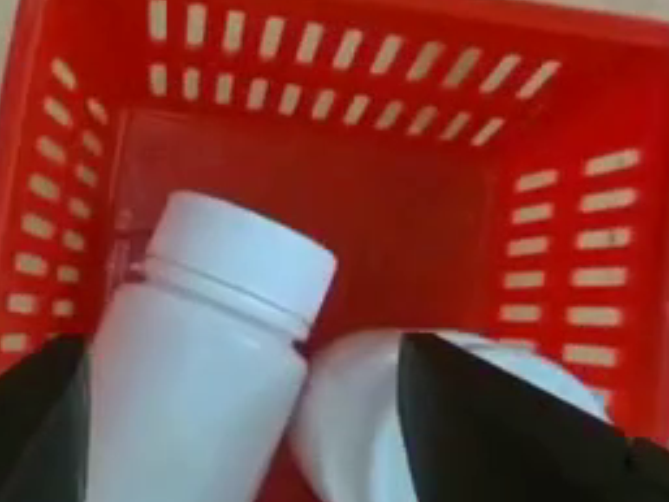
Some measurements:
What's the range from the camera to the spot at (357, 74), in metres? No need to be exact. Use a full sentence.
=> Measured from the camera, the spot at (357, 74) is 0.17 m away.
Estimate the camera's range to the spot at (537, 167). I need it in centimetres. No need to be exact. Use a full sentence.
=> The spot at (537, 167) is at a depth of 19 cm.
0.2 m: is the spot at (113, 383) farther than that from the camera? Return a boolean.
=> False
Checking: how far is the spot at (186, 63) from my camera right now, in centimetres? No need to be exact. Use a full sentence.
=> Relative to the camera, the spot at (186, 63) sits at a depth of 17 cm.
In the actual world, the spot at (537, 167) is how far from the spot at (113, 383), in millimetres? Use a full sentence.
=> The distance separating the spot at (537, 167) and the spot at (113, 383) is roughly 100 mm.
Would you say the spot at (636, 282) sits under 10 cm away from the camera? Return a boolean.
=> False
